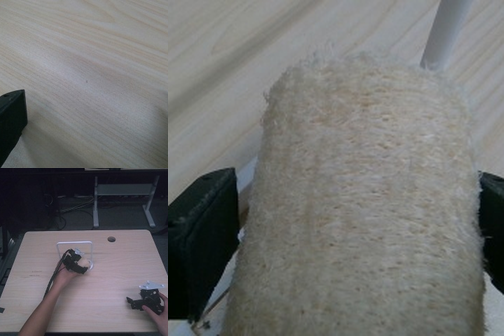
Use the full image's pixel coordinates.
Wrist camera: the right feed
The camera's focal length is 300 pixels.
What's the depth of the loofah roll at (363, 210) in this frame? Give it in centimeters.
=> 6.2
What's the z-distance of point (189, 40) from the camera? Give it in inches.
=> 6.3
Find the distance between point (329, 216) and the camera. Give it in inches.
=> 2.4
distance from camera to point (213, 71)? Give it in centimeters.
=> 15.2
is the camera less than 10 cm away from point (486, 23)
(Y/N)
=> N
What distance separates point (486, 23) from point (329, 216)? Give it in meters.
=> 0.151
